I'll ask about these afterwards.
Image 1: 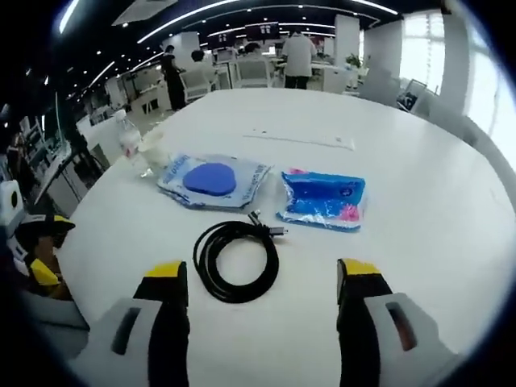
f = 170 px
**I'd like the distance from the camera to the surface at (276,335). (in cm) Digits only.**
13.6

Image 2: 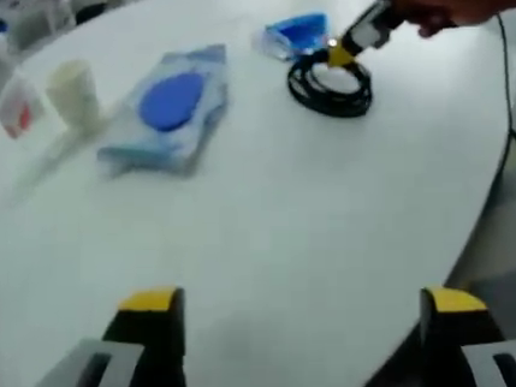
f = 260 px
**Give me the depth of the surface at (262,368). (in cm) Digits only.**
13.7

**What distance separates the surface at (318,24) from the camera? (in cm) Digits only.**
36.1

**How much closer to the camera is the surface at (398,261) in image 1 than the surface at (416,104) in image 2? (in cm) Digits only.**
11.8

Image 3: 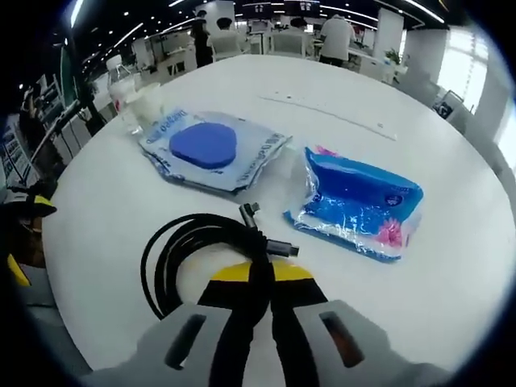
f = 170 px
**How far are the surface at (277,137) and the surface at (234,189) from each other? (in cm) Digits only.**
9.2

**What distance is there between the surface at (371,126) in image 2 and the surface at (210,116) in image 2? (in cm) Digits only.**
17.5

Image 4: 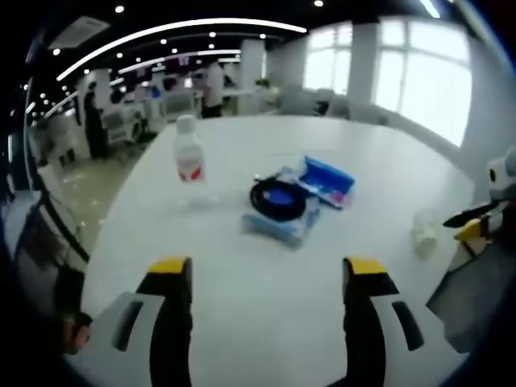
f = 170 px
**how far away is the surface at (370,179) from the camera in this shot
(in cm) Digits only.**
46.0

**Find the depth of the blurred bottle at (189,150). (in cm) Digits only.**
26.1

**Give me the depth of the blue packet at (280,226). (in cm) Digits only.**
28.0

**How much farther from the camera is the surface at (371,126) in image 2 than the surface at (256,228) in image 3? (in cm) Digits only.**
12.4

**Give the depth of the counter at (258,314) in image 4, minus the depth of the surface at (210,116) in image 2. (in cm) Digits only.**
-8.9

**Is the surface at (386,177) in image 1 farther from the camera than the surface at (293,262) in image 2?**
yes

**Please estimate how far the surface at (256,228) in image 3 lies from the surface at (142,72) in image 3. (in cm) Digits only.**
578.3

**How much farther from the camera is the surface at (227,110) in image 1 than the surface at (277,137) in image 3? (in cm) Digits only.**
41.0

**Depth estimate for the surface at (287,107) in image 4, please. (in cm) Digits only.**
211.5

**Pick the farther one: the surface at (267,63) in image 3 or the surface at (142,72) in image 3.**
surface at (142,72) in image 3

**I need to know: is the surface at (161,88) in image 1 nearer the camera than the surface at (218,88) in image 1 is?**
no

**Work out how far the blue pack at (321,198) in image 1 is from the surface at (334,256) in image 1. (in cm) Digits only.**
9.2

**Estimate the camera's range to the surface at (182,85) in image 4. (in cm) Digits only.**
190.2

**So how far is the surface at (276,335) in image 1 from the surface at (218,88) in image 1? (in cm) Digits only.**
316.3

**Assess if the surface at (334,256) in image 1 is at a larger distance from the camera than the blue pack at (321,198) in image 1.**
no

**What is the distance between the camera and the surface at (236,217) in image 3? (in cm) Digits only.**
15.9

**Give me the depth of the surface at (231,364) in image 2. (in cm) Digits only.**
13.8

